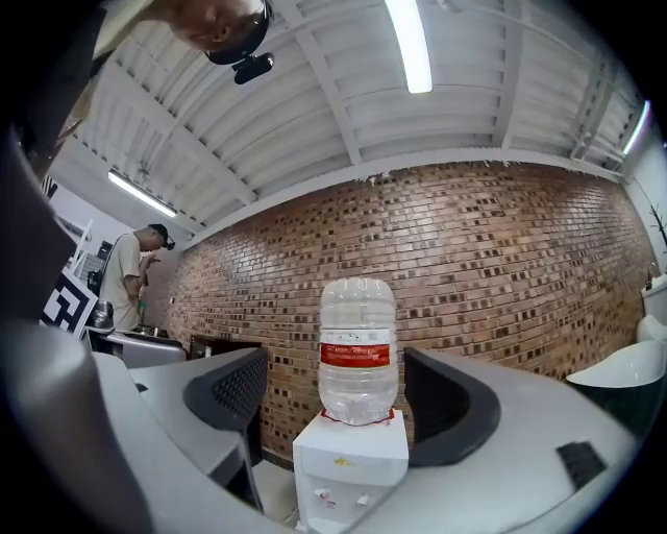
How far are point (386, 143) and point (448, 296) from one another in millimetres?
1616

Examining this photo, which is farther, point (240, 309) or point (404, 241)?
point (240, 309)

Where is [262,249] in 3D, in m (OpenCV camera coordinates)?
(-0.722, -0.194, 1.467)

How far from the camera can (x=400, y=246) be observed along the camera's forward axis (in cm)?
100.9

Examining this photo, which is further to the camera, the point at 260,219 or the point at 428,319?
the point at 260,219

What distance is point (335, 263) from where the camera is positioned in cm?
113.4

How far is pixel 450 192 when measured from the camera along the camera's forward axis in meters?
1.011

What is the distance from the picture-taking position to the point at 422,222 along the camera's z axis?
101.2 centimetres

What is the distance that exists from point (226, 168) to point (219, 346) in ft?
6.409

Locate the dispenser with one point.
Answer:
(349, 470)

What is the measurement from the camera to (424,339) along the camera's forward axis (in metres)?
0.777

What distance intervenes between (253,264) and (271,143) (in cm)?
129.7

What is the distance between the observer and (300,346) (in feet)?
3.294

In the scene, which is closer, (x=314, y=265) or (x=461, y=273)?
(x=461, y=273)

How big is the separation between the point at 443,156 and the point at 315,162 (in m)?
1.354

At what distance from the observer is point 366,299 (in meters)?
0.419

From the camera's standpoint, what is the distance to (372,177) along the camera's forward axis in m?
1.316

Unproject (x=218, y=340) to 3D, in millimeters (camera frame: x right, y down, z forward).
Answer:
(-714, 434, 786)
